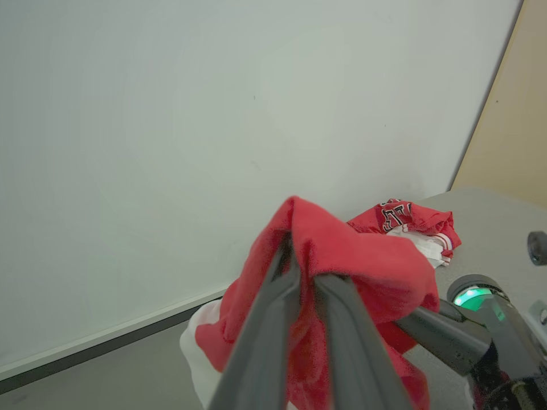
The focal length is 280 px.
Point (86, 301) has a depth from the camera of 611mm.
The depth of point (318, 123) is 799mm.
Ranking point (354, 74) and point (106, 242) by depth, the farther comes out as point (354, 74).
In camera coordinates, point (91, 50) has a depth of 463mm.
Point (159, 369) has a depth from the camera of 660mm.
